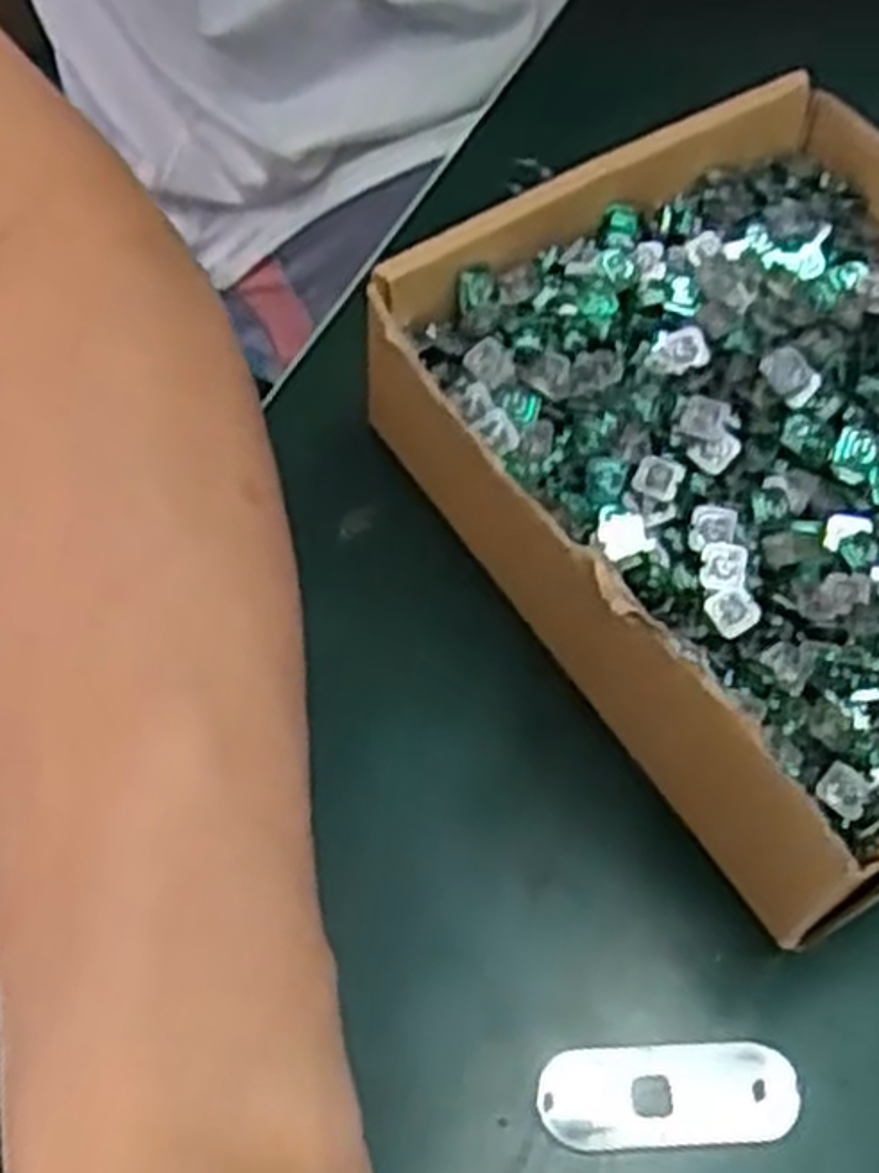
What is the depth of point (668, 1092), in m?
0.244
